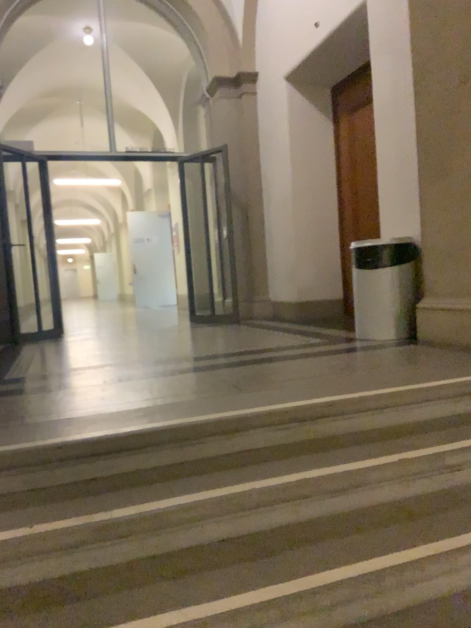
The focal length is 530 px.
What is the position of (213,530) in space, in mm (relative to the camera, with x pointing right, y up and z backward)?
(-65, -693, -1637)

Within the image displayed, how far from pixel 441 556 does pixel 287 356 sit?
69.3 inches

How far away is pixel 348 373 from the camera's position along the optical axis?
8.46 ft

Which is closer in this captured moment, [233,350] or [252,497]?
[252,497]

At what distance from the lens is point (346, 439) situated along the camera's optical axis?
2.07 m

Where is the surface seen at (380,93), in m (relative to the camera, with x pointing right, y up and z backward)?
(1.14, 1.67, -4.10)

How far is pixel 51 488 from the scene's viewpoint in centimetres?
172

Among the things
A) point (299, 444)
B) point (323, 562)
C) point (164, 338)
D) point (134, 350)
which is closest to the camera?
point (323, 562)

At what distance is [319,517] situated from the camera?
1.74 m

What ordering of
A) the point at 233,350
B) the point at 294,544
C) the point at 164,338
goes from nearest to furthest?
the point at 294,544 < the point at 233,350 < the point at 164,338

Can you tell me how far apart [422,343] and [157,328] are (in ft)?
8.21

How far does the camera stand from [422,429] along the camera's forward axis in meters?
2.15

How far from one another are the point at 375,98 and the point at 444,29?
119cm

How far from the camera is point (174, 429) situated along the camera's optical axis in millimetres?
1890

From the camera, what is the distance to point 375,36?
4152mm

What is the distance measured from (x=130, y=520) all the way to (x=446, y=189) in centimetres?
253

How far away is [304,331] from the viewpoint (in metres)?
4.27

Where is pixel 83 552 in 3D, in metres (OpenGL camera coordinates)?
(-0.44, -0.71, -1.52)

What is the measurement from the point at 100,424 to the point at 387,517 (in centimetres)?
105

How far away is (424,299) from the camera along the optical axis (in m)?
3.34

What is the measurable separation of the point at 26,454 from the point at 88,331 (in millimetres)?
3325

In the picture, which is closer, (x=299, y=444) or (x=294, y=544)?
(x=294, y=544)
